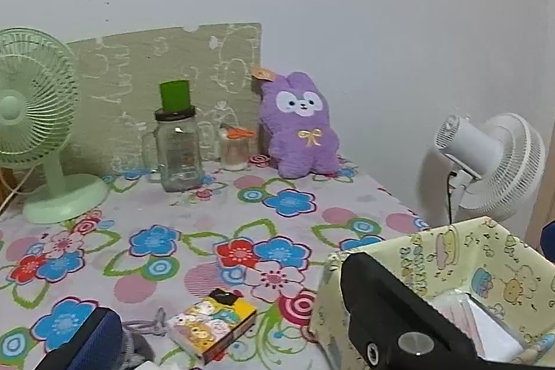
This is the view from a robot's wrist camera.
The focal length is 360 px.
Sliding the white fan @ (499, 158) over to the green fan @ (16, 94) would move it in the image in this vertical direction: up.
the green fan @ (16, 94) is the destination; in depth from the camera, the purple plush rabbit goes closer
Left/right direction to push the purple plush rabbit to the white fan @ (499, 158): right.
from the camera's view, the green fan @ (16, 94) is, relative to the white fan @ (499, 158), on the left.
